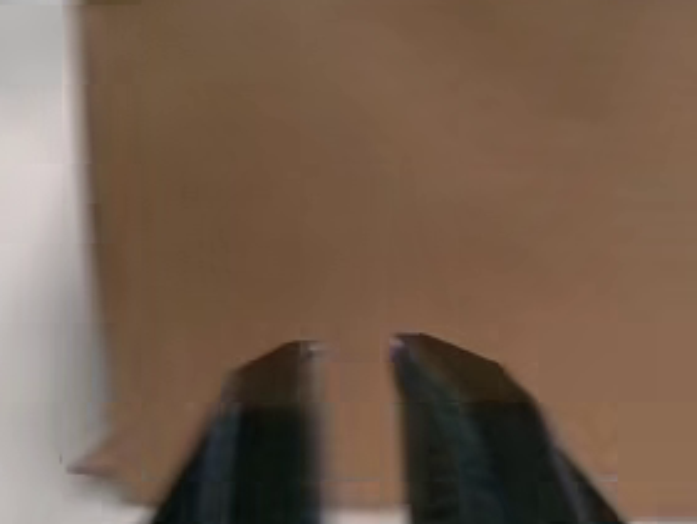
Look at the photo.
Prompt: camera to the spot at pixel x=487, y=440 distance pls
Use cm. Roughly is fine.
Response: 7

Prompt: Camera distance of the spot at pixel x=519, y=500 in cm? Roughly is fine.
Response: 7

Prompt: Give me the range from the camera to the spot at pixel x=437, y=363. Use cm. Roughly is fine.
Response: 9

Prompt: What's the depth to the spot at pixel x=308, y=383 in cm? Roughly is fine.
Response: 8

